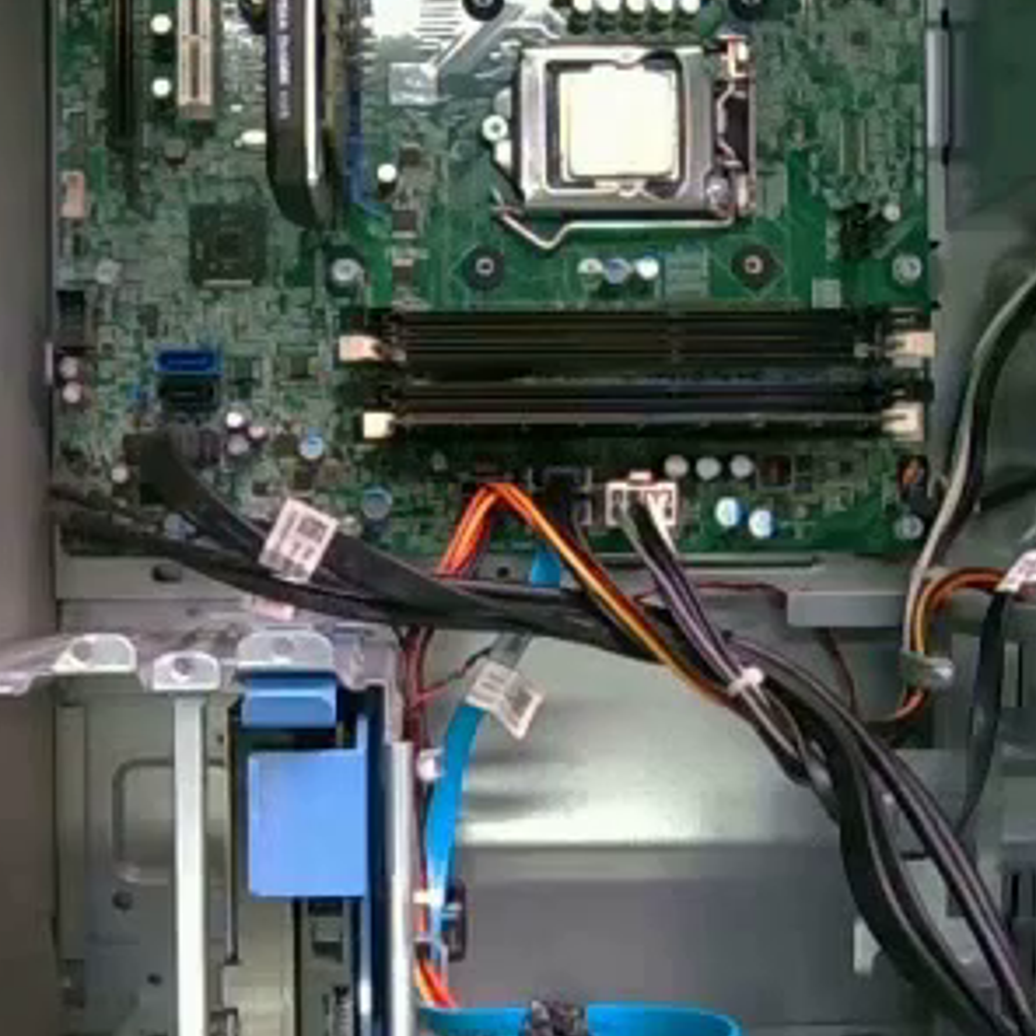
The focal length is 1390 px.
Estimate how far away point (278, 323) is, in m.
0.384
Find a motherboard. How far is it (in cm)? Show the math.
Pixel: (495, 22)
Opposite edges: (57, 127), (922, 127)
Size in pixels = 922 - 57 = 865 px
Actual size ≈ 24.1 cm
Depth = focal length * actual size / size in pixels = 1390 * 24.1 / 865 = 38.7 cm
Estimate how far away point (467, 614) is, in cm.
32.8
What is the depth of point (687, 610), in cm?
33.6
